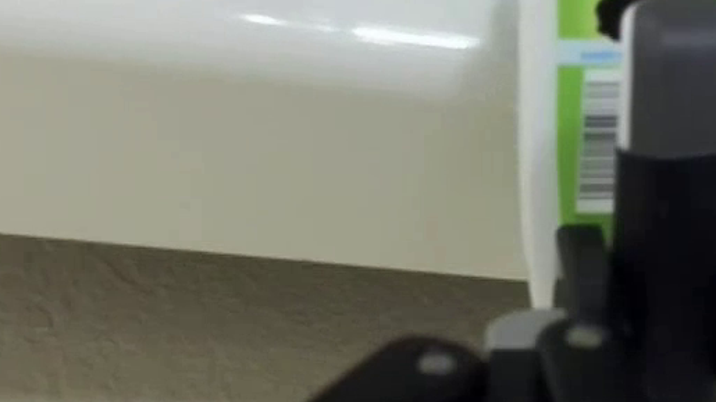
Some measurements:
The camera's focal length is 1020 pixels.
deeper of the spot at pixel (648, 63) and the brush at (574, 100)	The brush at (574, 100).
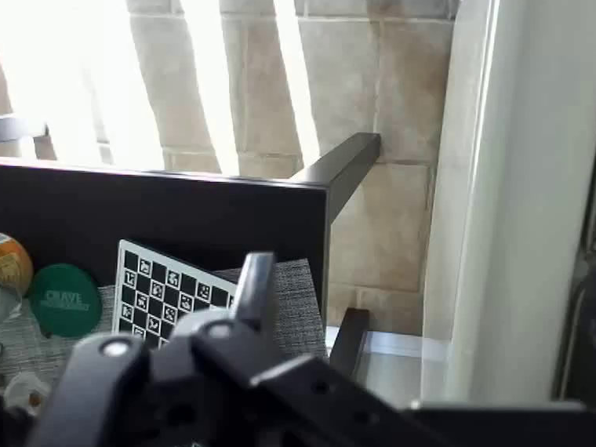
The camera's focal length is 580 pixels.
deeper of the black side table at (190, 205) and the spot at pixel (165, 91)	The spot at pixel (165, 91).
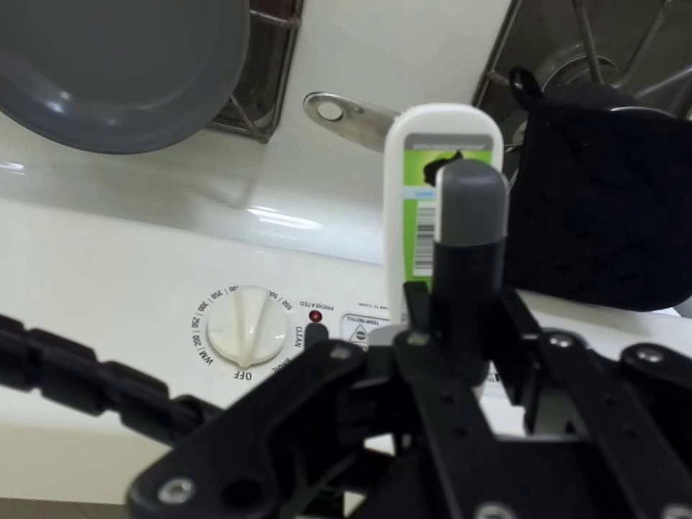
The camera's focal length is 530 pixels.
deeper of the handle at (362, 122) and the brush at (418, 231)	The handle.
